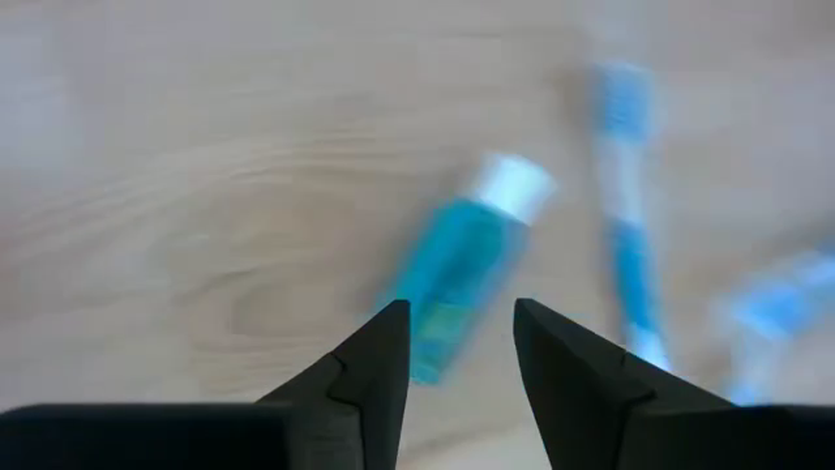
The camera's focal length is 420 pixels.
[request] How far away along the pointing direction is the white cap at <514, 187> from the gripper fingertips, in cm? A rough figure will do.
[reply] Approx. 7 cm
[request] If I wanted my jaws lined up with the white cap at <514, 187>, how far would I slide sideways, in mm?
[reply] 28 mm to the right
